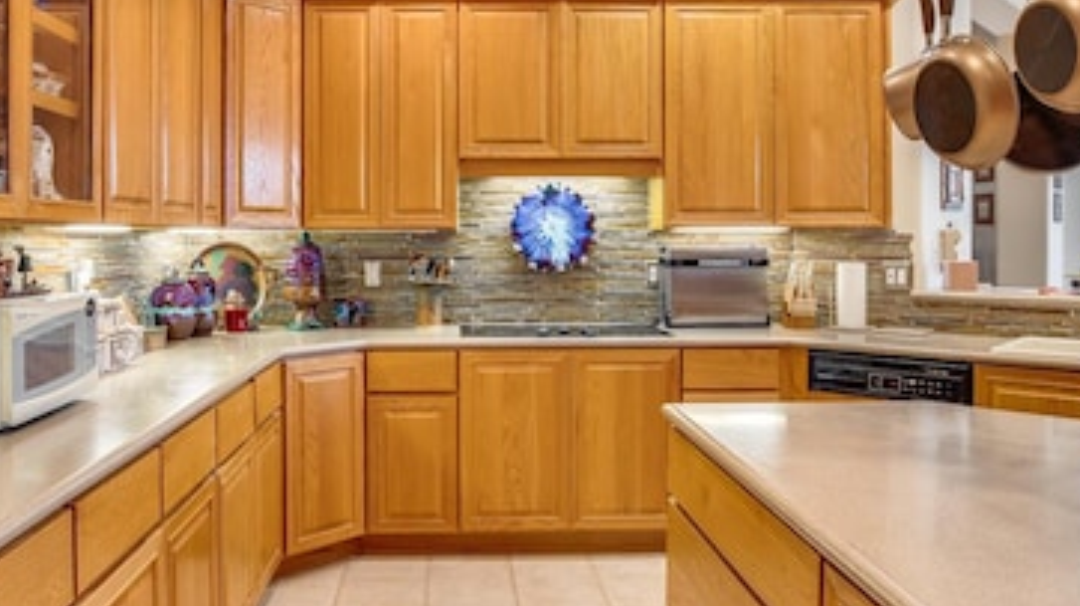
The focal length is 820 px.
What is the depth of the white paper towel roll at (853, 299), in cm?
369.1
